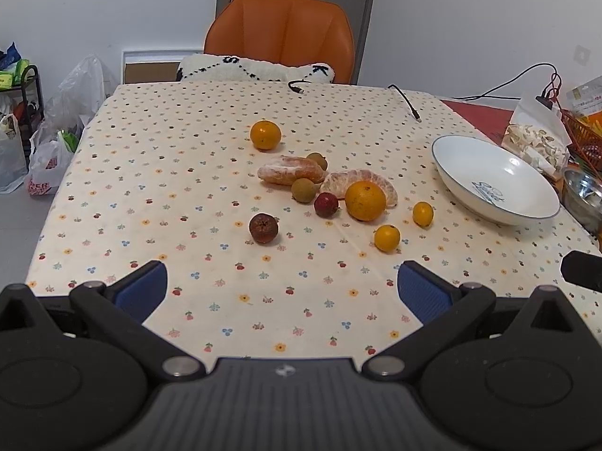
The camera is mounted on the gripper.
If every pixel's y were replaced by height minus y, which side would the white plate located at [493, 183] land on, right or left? right
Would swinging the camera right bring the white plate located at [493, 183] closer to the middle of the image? yes
